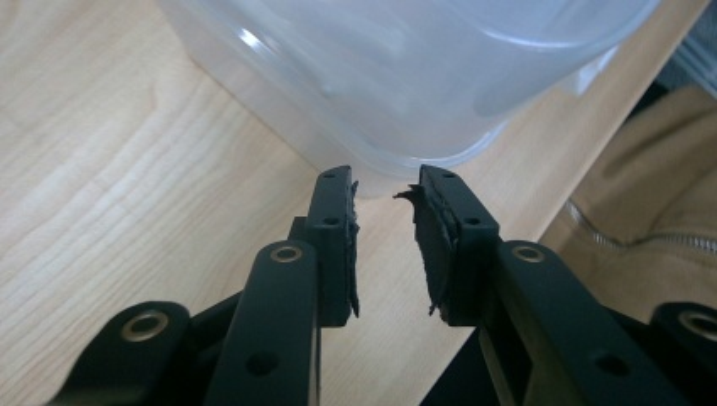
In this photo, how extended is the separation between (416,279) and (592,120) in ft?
0.591

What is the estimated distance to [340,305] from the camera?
0.085m

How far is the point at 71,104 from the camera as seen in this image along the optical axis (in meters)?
0.221

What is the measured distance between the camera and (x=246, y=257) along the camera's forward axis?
0.223 m

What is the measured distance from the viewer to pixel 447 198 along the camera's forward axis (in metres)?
0.093

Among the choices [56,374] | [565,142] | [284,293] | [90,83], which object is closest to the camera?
[284,293]

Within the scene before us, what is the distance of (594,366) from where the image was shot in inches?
1.95

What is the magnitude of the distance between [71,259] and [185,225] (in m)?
0.064

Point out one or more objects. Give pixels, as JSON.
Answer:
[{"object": "box", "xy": [405, 75]}]

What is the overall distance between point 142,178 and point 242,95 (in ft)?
0.257

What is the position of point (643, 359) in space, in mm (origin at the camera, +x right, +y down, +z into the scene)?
(39, 22, 51)

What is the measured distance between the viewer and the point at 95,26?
228 millimetres

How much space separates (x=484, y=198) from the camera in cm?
25.3

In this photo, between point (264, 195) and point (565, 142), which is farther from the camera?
point (565, 142)

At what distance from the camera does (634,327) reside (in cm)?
6.5

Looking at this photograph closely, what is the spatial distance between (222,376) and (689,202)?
12.29 inches

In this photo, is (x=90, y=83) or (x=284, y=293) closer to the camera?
(x=284, y=293)

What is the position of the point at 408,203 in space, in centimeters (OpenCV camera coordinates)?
(3.3, 0.0, 24.4)
